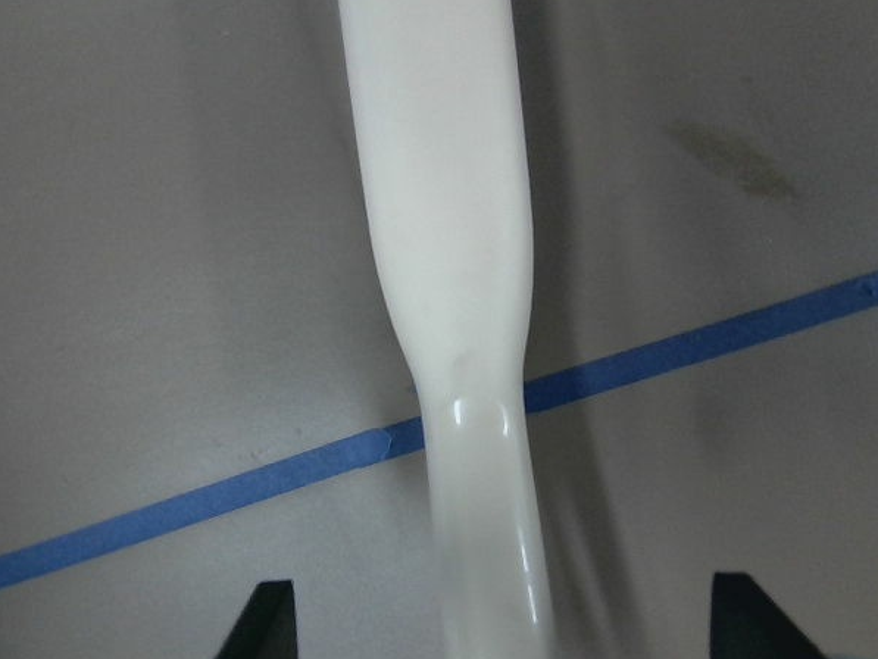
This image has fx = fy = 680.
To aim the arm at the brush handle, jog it 1.5 centimetres to the left and 11.8 centimetres up.
